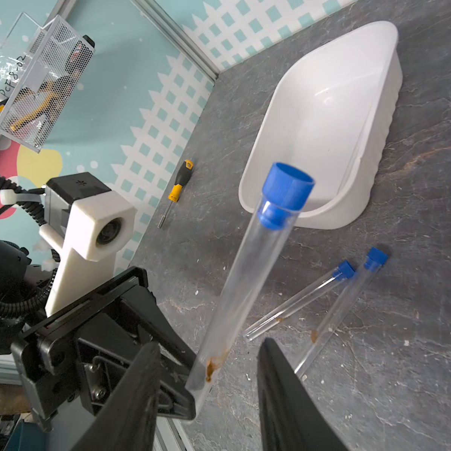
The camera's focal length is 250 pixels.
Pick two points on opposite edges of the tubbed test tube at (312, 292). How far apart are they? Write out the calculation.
Real span ≈ 15.8 cm
Endpoints: (246, 338), (351, 266)
Span in pixels = √((351 - 246)² + (338 - 266)²) = 127 px
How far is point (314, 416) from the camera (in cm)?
6.2
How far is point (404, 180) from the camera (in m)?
0.270
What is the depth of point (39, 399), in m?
0.151
